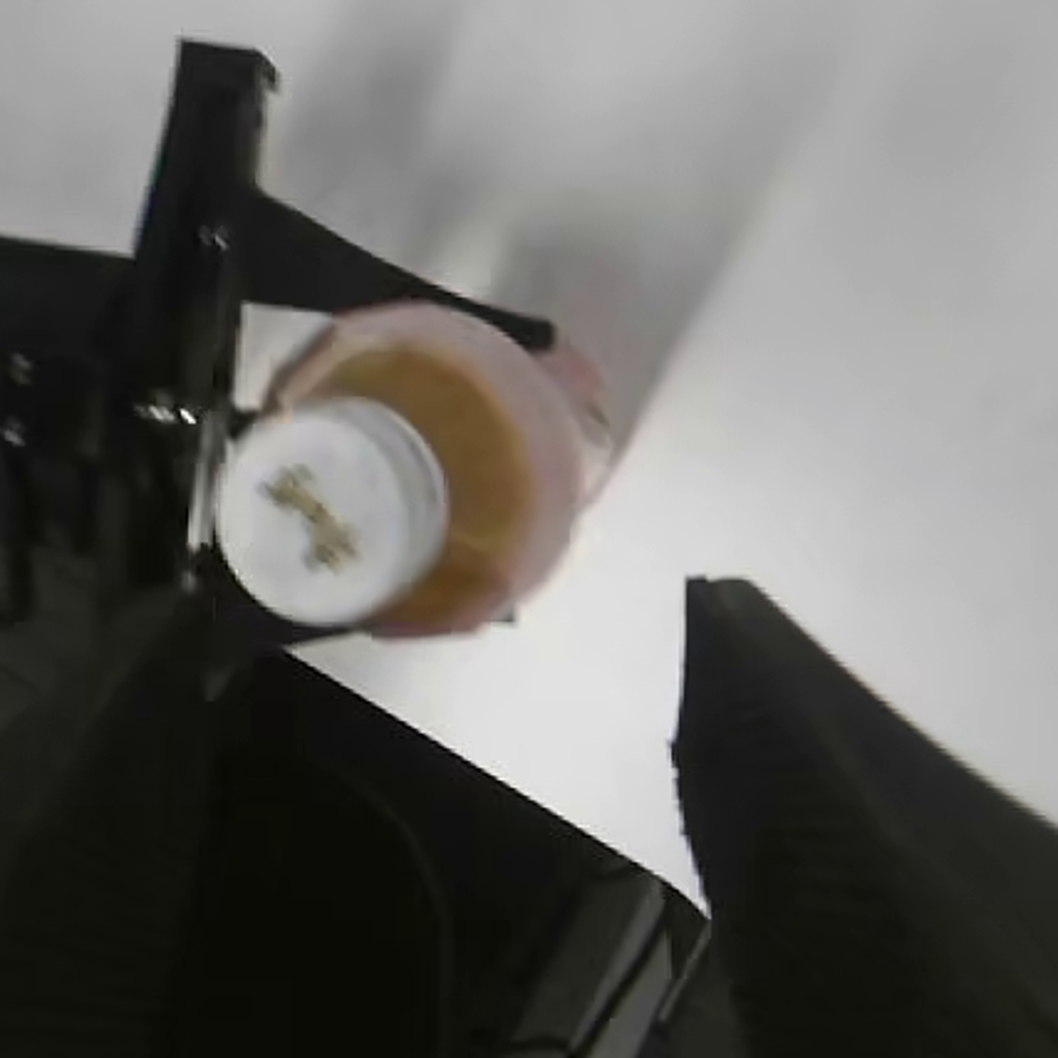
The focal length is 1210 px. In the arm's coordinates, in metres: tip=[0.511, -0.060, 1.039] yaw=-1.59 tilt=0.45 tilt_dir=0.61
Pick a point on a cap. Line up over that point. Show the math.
Cap: pixel (330, 504)
Spot straight below the gripper: (590, 519)
Offset right in the picture ≈ -0.026 m
Offset up in the picture ≈ 0.011 m
Picture right, in the arm's axes = (cos(yaw), sin(yaw)) = (cos(-1.59), sin(-1.59)) = (-0.019, -1.000)
Picture up, in the arm's axes = (-sin(yaw), cos(yaw)) = (1.000, -0.019)
Move = offset right × picture right + offset up × picture up = -0.026 × (-0.019, -1.000) + 0.011 × (1.000, -0.019) = (0.011, 0.026) m
Goal = tip + move = (0.511, -0.060) + (0.011, 0.026) = (0.522, -0.034) m
Distance to move = √(0.011² + 0.026²) = 0.028 m
Lined up before moving (within 0.02 m)? 0.028 ≥ 0.02, so no
